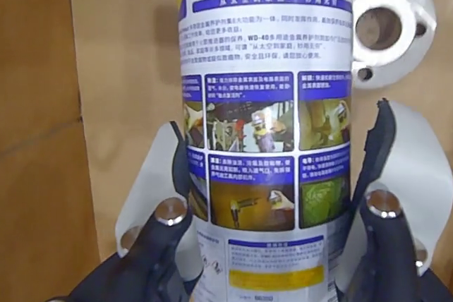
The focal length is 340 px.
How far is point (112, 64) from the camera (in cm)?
17.8
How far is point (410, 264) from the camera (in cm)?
7.0
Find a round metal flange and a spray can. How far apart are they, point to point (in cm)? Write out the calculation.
Round metal flange: at (393, 25), depth: about 14.1 cm
Spray can: at (266, 63), depth: about 9.0 cm
Offset in the image plane: about 6.1 cm
Depth offset = 14.1 - 9.0 = 5.1 cm
Distance = sqrt(offset in the image plane^2 + depth offset^2) = sqrt(6.1^2 + 5.1^2) = 8.0 cm
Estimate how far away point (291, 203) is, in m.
0.096
